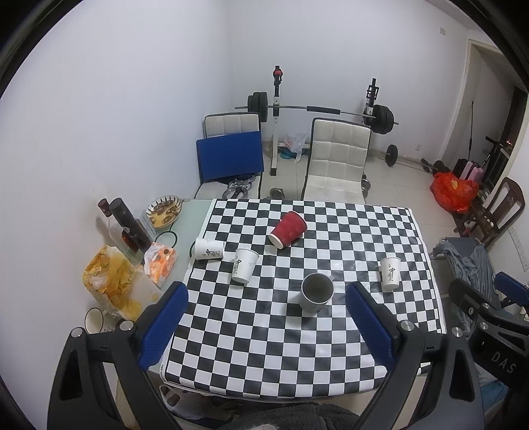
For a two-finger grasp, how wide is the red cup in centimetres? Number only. 8.0
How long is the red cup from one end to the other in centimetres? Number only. 12.6
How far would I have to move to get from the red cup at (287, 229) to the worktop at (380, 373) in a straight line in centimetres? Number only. 53.9
